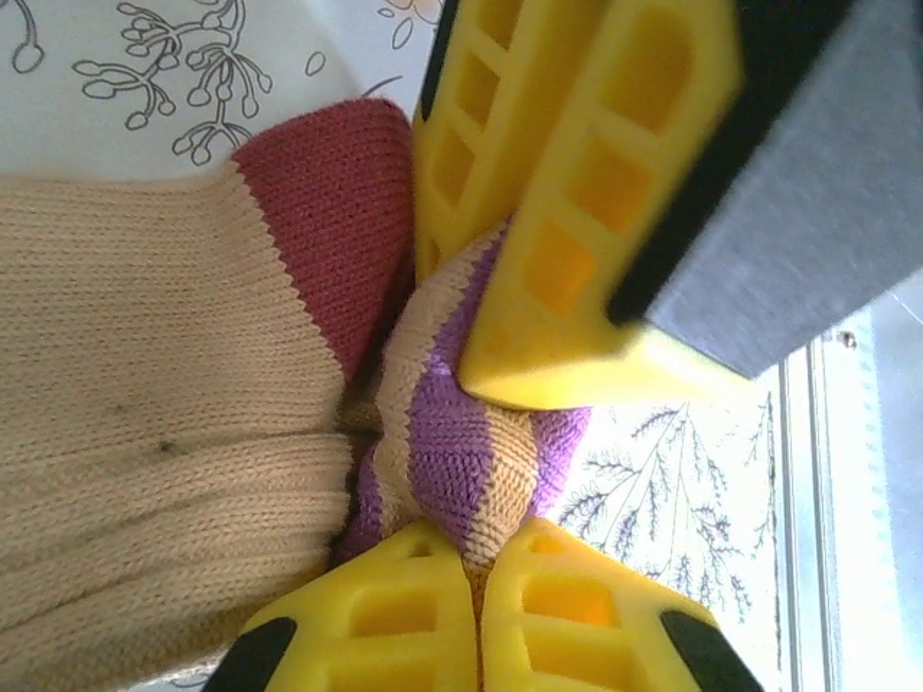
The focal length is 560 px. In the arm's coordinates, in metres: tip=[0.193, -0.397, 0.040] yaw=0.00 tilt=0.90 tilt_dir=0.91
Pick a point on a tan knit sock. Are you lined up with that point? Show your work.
Tan knit sock: pixel (188, 323)
Where the gripper would land if it went straight down: (398, 538)
Gap right in the image ≈ -0.044 m
Gap up in the image ≈ 0.036 m
Image right, in the arm's axes = (cos(yaw), sin(yaw)) = (cos(0.00), sin(0.00)) = (1.000, 0.000)
Image up, in the arm's axes = (-sin(yaw), cos(yaw)) = (0.000, 1.000)
Move = gap right × image right + gap up × image up = -0.044 × (1.000, 0.000) + 0.036 × (0.000, 1.000) = (-0.044, 0.036) m
Target = tip + move = (0.193, -0.397) + (-0.044, 0.036) = (0.149, -0.361) m
Length of the move = √((-0.044)² + 0.036²) = 0.057 m
Lined up (within 0.02 m)? 0.057 ≥ 0.02, so no
